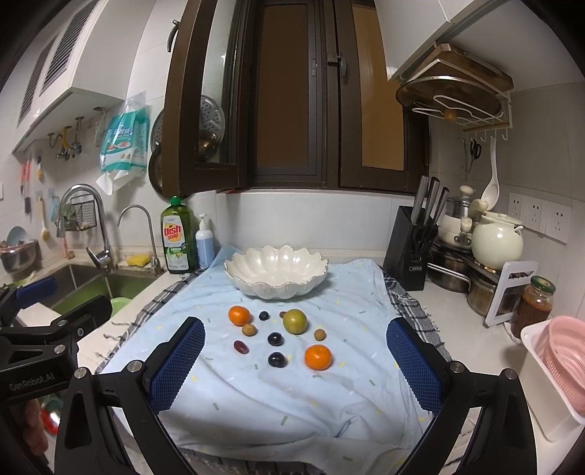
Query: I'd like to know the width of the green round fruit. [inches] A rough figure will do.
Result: 2 in.
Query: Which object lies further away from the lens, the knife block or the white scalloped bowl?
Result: The white scalloped bowl.
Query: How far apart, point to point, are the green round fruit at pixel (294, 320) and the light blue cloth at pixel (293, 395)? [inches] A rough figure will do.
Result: 6 in.
